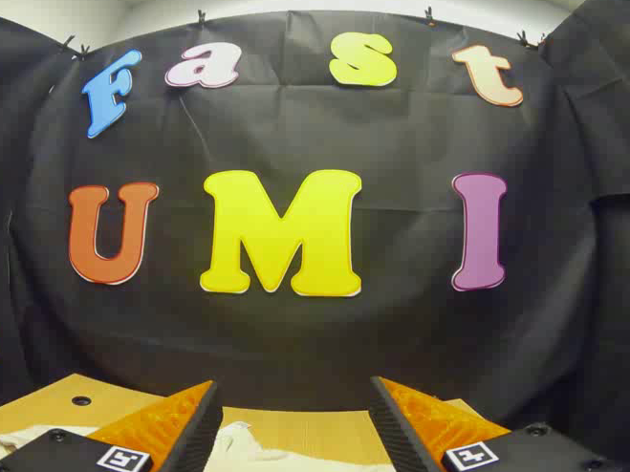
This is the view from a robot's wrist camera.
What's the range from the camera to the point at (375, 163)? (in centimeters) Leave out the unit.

69

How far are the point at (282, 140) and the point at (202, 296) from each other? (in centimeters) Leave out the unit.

46

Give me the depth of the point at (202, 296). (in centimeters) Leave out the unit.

67

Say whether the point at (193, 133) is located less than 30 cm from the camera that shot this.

No

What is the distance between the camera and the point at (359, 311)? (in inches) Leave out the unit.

26

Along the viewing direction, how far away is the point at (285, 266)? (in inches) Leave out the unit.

26

